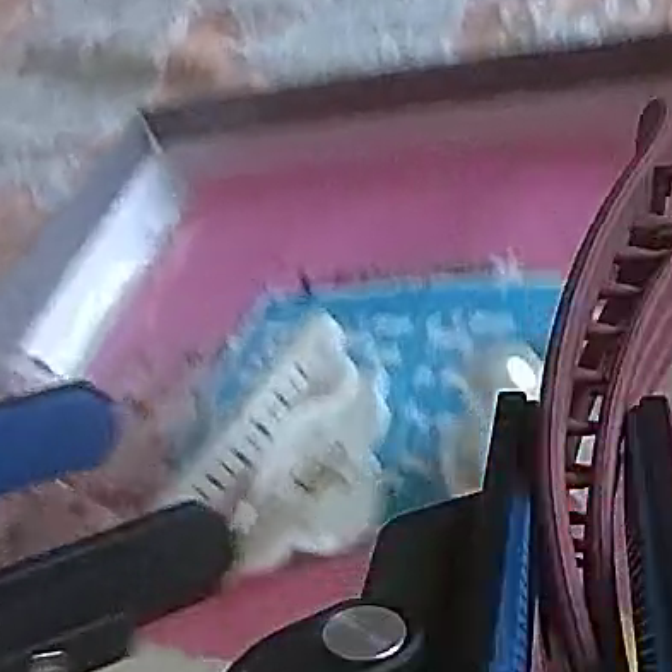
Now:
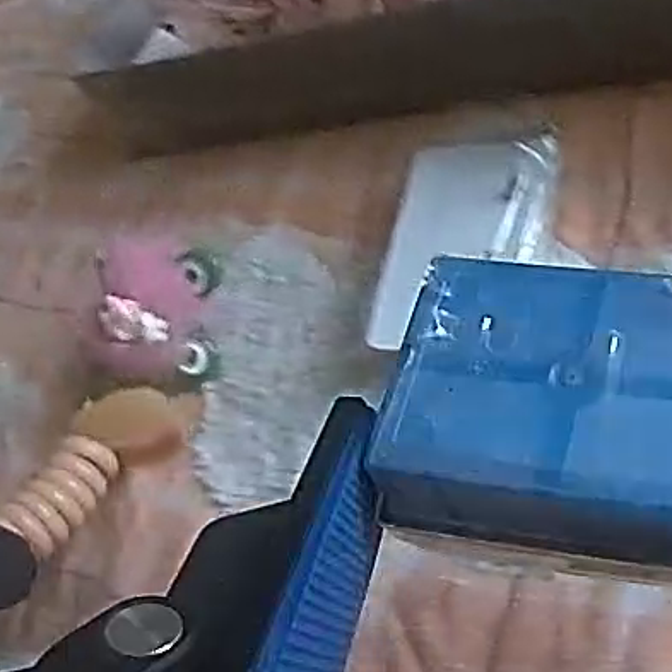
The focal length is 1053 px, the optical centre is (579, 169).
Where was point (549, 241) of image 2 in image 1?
out of view
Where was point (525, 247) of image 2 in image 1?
out of view
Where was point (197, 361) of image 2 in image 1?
out of view
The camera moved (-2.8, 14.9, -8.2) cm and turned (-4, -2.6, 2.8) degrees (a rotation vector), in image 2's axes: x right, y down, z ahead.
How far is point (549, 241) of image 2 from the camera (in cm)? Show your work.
Match in image 1: out of view, so can't triangulate
Depth by eye ≈ 25.4 cm
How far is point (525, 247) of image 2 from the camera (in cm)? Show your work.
Match in image 1: out of view, so can't triangulate
Depth by eye ≈ 24.5 cm
